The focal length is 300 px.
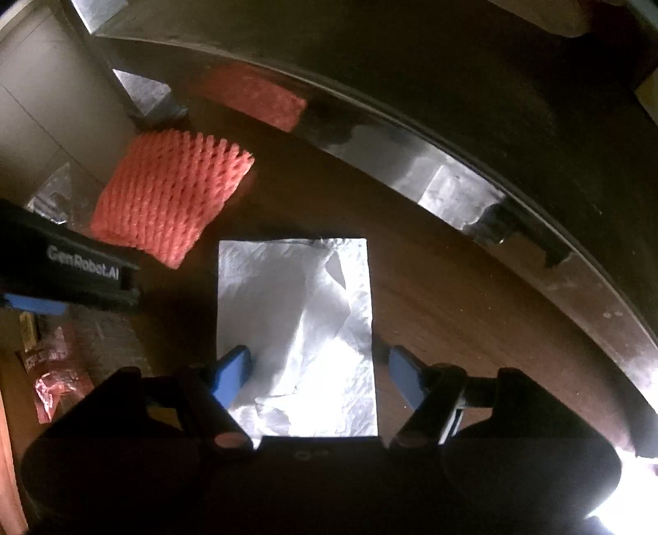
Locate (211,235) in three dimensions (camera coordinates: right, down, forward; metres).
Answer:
(-0.065, -0.025, 0.170)

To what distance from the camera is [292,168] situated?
0.573 ft

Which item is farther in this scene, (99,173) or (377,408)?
(99,173)

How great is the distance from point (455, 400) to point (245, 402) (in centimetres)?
10.8

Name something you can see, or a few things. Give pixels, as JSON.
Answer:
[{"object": "orange foam net sleeve", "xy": [169, 198]}, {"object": "flat silver foil packet", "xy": [296, 329]}]

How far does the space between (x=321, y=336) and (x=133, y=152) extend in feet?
0.556

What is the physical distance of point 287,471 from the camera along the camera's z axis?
4.8 centimetres

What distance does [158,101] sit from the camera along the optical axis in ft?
0.613

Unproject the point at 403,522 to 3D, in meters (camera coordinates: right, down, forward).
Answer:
(0.012, 0.037, 0.035)

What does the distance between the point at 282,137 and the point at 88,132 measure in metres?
0.188

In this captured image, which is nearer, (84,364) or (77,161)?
(84,364)

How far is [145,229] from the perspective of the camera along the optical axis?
0.161 m

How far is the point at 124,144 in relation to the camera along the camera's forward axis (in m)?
0.184

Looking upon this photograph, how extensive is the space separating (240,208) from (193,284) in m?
0.052

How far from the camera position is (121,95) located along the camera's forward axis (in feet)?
0.638

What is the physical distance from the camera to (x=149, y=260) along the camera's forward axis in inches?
6.65

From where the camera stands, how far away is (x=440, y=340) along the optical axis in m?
0.155

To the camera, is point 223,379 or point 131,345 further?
point 131,345
